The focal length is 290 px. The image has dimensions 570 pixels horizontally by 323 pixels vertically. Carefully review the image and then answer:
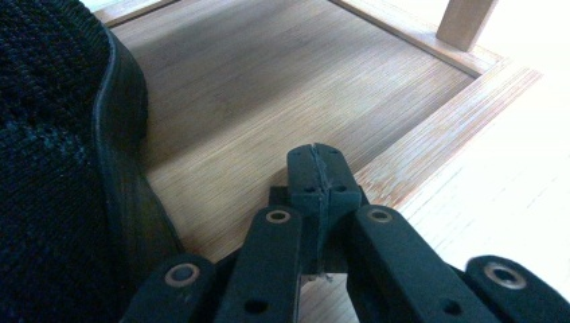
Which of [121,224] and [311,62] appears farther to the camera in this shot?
[311,62]

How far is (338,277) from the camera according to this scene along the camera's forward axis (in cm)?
8.7

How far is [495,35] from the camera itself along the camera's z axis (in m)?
0.18

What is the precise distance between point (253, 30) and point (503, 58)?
0.14 meters

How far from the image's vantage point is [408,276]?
53mm

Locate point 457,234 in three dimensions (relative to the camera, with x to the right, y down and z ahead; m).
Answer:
(0.065, 0.027, 0.109)

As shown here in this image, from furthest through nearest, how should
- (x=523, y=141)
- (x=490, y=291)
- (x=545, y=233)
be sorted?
1. (x=523, y=141)
2. (x=545, y=233)
3. (x=490, y=291)

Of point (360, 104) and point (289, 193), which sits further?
point (360, 104)

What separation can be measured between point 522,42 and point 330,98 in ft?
0.42

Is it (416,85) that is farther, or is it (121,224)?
(416,85)

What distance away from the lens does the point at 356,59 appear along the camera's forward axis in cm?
16.4

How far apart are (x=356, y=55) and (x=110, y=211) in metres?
0.14

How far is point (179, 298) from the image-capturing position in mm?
52

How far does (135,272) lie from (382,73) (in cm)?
14.4

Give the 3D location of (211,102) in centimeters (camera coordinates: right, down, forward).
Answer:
(-3.8, -3.1, 15.3)

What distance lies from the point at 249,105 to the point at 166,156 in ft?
0.16

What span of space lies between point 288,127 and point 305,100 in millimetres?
20

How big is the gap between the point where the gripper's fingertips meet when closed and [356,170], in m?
0.02

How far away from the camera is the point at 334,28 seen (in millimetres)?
182

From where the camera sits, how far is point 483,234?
0.355ft

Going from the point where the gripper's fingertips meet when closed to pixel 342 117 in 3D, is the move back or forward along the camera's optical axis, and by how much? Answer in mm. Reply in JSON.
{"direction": "forward", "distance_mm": 28}

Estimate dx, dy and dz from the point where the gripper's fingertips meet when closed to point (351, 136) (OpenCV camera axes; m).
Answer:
(0.021, -0.019, 0.021)

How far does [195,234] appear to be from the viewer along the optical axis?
4.44 inches

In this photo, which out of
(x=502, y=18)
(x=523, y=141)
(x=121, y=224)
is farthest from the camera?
(x=502, y=18)

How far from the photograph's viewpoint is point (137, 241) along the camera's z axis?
0.262 feet

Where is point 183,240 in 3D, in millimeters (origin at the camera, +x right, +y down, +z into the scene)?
(-39, 30, 110)

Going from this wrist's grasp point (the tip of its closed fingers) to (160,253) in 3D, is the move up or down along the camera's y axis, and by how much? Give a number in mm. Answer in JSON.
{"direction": "down", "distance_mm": 19}
